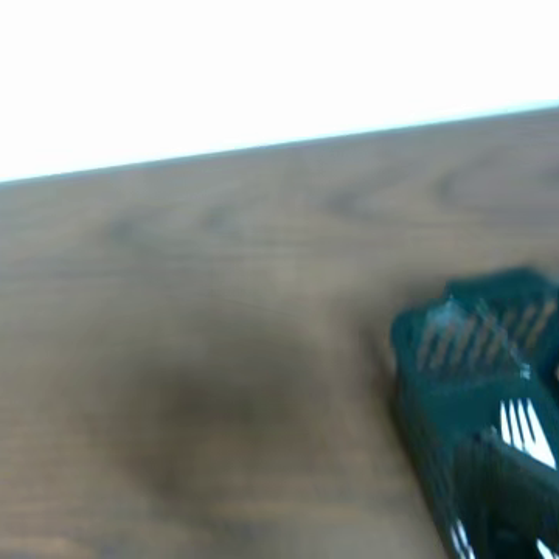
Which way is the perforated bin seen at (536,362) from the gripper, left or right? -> right
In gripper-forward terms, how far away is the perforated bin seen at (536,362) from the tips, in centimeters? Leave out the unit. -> 20
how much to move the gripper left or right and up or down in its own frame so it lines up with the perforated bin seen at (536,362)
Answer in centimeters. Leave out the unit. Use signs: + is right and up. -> [21, -12]
